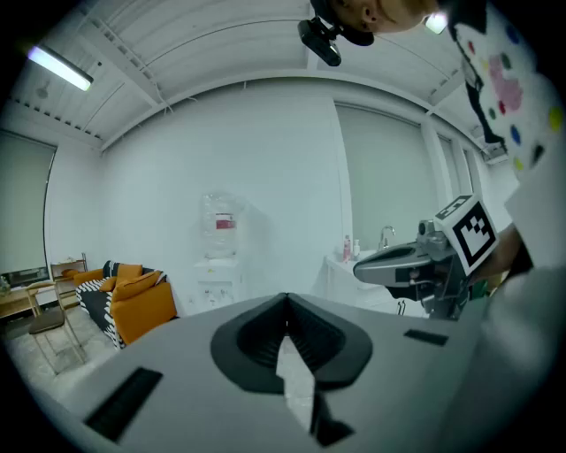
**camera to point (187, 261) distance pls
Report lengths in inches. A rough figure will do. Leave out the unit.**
43

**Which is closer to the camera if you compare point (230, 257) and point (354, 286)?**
point (354, 286)

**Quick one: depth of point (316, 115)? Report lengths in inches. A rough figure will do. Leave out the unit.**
42

